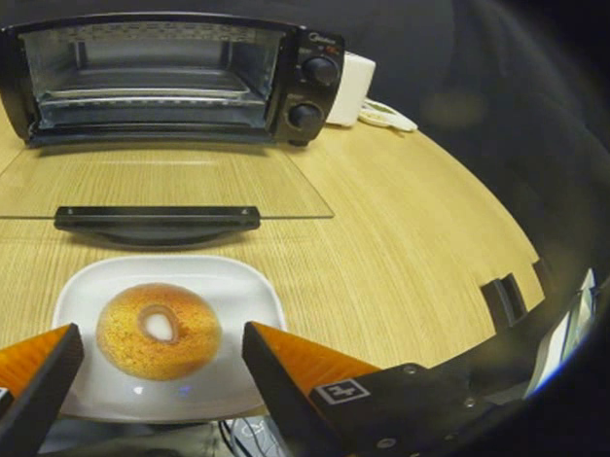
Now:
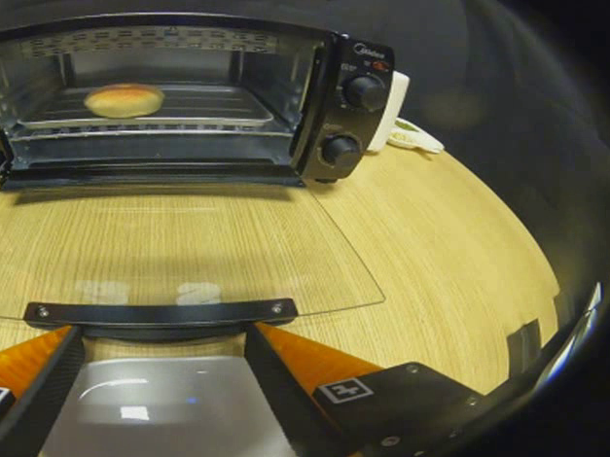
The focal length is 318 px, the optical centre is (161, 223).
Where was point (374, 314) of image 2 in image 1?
[331, 233]
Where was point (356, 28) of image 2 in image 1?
[341, 24]
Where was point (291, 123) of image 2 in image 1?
[264, 94]
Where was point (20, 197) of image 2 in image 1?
[43, 152]
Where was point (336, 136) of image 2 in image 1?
[299, 104]
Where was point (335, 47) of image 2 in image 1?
[294, 35]
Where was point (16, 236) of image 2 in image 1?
[40, 179]
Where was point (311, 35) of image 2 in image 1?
[281, 28]
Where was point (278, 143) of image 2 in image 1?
[255, 111]
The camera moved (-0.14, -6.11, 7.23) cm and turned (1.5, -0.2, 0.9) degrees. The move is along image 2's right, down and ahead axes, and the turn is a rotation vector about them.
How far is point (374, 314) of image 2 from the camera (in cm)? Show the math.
Same point in image 1: (331, 233)
Lens distortion: too large to triangulate
Depth ≈ 20.3 cm
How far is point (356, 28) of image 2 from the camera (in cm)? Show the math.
Same point in image 1: (341, 24)
Lens distortion: too large to triangulate
Depth ≈ 61.9 cm
